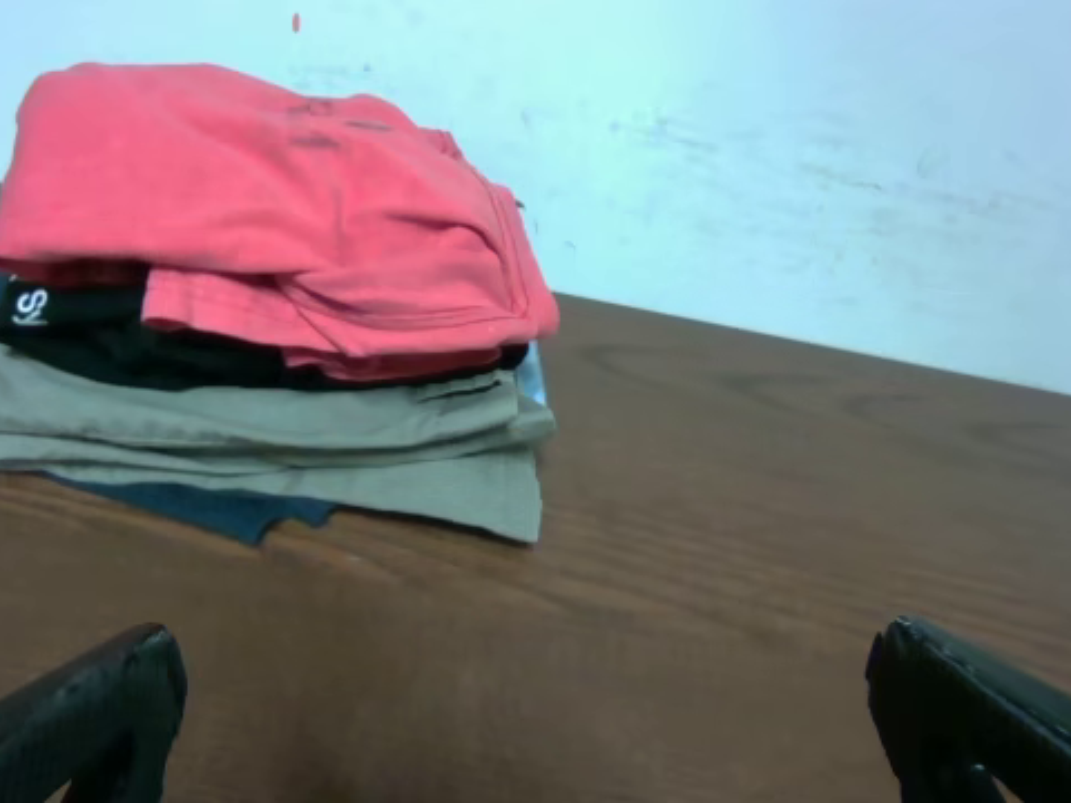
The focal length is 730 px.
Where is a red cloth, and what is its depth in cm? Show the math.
Location: (324, 235)
Edge pixels: (17, 143), (544, 287)
Size in pixels = √((544 - 17)² + (287 - 143)²) = 546 px
Physical size ≈ 22.8 cm
Distance from the camera = focal length · physical size / size in pixels = 730 · 22.8 / 546 = 30.5 cm
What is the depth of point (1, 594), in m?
0.273
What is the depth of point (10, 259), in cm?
27.5
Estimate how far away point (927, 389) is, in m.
0.595
